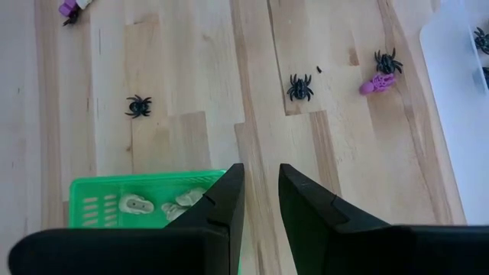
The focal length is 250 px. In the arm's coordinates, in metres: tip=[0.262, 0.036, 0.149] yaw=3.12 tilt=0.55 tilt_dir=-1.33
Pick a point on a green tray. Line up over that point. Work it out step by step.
Green tray: at (95, 192)
Spot straight below the gripper: (274, 178)
Gap right in the image ≈ -0.173 m
Gap up in the image ≈ -0.014 m
Image right, in the arm's axes = (cos(yaw), sin(yaw)) = (cos(3.12), sin(3.12)) = (-1.000, 0.022)
Image up, in the arm's axes = (-sin(yaw), cos(yaw)) = (-0.022, -1.000)
Move = gap right × image right + gap up × image up = -0.173 × (-1.000, 0.022) + (-0.014) × (-0.022, -1.000) = (0.173, 0.010) m
Target = tip + move = (0.262, 0.036) + (0.173, 0.010) = (0.435, 0.046) m
Length of the move = √(0.173² + 0.010²) = 0.173 m
Lined up to begin with (within 0.02 m)? 0.173 ≥ 0.02, so no
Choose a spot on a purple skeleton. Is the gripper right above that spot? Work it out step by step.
Purple skeleton: at (383, 80)
Spot straight below the gripper: (274, 178)
Gap right in the image ≈ 0.112 m
Gap up in the image ≈ 0.098 m
Image right, in the arm's axes = (cos(yaw), sin(yaw)) = (cos(3.12), sin(3.12)) = (-1.000, 0.022)
Image up, in the arm's axes = (-sin(yaw), cos(yaw)) = (-0.022, -1.000)
Move = gap right × image right + gap up × image up = 0.112 × (-1.000, 0.022) + 0.098 × (-0.022, -1.000) = (-0.114, -0.096) m
Target = tip + move = (0.262, 0.036) + (-0.114, -0.096) = (0.148, -0.060) m
Length of the move = √((-0.114)² + (-0.096)²) = 0.149 m
Lined up (within 0.02 m)? 0.149 ≥ 0.02, so no
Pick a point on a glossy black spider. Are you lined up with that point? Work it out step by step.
Glossy black spider: at (140, 105)
Spot straight below the gripper: (274, 178)
Gap right in the image ≈ -0.152 m
Gap up in the image ≈ 0.082 m
Image right, in the arm's axes = (cos(yaw), sin(yaw)) = (cos(3.12), sin(3.12)) = (-1.000, 0.022)
Image up, in the arm's axes = (-sin(yaw), cos(yaw)) = (-0.022, -1.000)
Move = gap right × image right + gap up × image up = -0.152 × (-1.000, 0.022) + 0.082 × (-0.022, -1.000) = (0.150, -0.085) m
Target = tip + move = (0.262, 0.036) + (0.150, -0.085) = (0.412, -0.049) m
Length of the move = √(0.150² + (-0.085)²) = 0.172 m
Lined up (within 0.02 m)? 0.172 ≥ 0.02, so no
